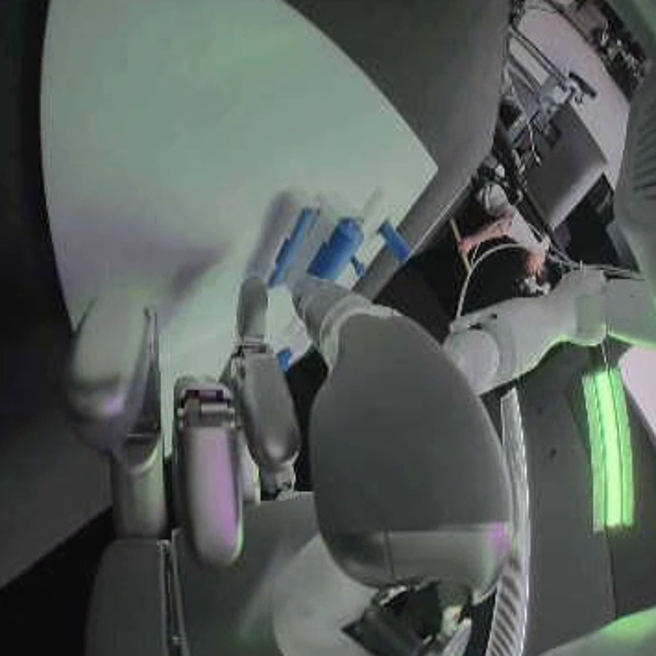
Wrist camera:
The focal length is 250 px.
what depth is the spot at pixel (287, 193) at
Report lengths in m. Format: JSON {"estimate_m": 0.129}
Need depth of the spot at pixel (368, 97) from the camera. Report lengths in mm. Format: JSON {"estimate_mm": 118}
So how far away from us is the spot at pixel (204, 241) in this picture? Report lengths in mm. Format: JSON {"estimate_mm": 106}
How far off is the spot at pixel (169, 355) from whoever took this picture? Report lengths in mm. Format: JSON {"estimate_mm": 140}
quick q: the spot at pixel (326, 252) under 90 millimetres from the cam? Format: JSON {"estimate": false}
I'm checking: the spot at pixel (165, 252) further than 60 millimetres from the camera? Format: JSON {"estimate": true}
